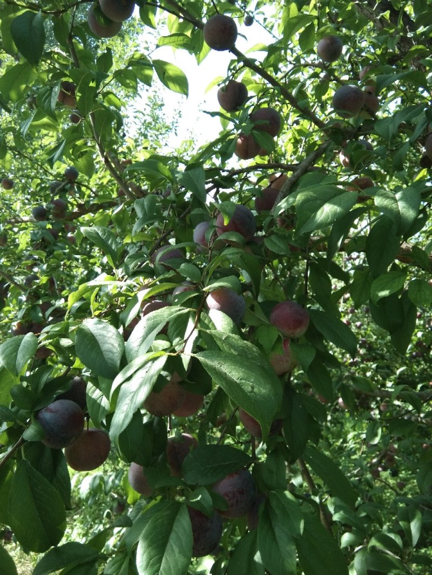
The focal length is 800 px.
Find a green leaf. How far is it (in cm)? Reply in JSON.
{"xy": [35, 510], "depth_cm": 67.7}
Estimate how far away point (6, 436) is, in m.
0.728
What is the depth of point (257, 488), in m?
0.790
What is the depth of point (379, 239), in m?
0.764
